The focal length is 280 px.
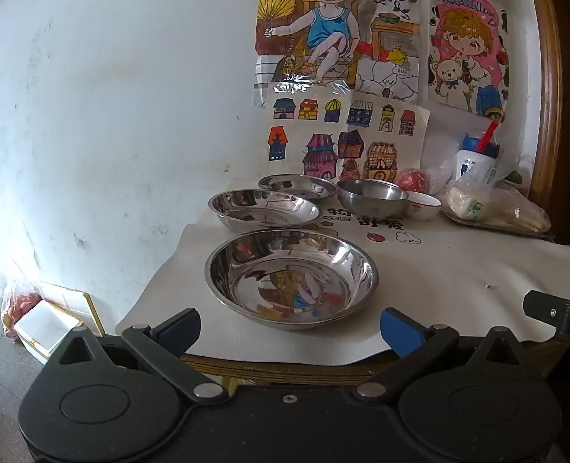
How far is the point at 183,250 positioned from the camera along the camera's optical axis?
0.330 metres

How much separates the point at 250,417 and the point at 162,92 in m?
0.698

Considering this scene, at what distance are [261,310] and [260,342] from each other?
1.45 inches

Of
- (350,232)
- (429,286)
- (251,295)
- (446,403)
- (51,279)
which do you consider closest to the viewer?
(446,403)

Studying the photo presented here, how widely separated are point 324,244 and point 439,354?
242mm

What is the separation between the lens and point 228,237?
1.203 feet

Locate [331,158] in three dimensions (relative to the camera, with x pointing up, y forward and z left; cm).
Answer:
(16.4, 60.9, -10.4)

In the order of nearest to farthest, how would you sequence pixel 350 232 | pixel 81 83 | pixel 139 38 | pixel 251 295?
pixel 251 295, pixel 350 232, pixel 139 38, pixel 81 83

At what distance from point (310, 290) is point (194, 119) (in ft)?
1.688

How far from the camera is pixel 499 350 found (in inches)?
2.76

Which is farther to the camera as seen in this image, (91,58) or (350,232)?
(91,58)

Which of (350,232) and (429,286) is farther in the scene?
(350,232)

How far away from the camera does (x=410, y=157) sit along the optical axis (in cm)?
59.4

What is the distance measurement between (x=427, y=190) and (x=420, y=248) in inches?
9.20

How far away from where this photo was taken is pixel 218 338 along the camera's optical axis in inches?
8.05

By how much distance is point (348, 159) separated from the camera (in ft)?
1.988

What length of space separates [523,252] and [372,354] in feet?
1.313

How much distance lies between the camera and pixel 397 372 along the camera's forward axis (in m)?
0.063

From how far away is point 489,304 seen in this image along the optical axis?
241mm

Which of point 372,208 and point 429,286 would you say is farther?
point 372,208

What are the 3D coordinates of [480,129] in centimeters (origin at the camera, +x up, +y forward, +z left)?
(26.7, 54.4, -49.4)

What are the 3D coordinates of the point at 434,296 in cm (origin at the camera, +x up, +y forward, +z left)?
(-6.8, 26.0, -15.9)

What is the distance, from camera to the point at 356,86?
54.1cm
